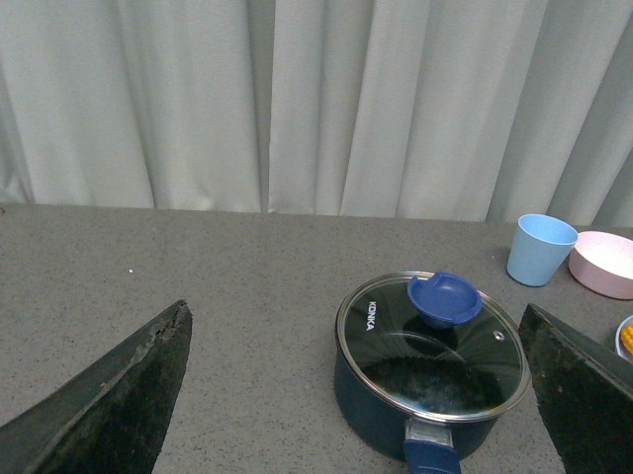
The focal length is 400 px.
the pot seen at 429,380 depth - 31.6 cm
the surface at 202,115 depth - 58.8 cm
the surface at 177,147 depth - 62.5 cm
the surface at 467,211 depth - 71.2 cm
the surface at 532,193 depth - 69.7 cm
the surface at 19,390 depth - 37.7 cm
